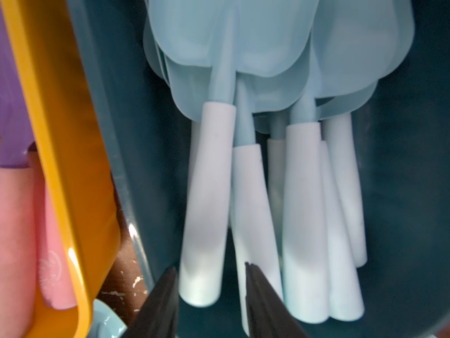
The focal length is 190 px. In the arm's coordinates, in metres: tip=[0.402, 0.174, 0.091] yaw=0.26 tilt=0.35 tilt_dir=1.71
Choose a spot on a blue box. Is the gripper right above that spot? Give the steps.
Blue box: pixel (417, 234)
Going straight down, the gripper lands at: (200, 277)
Gap right in the image ≈ 0.137 m
Gap up in the image ≈ 0.010 m
Image right, in the arm's axes = (cos(yaw), sin(yaw)) = (cos(0.26), sin(0.26)) = (0.966, 0.257)
Image up, in the arm's axes = (-sin(yaw), cos(yaw)) = (-0.257, 0.966)
Move = gap right · image right + gap up · image up = 0.137 · (0.966, 0.257) + 0.010 · (-0.257, 0.966) = (0.130, 0.045) m
New position = tip + move = (0.402, 0.174) + (0.130, 0.045) = (0.532, 0.219) m
Length of the move = √(0.130² + 0.045²) = 0.138 m
Lined up (within 0.02 m)? 0.138 ≥ 0.02, so no
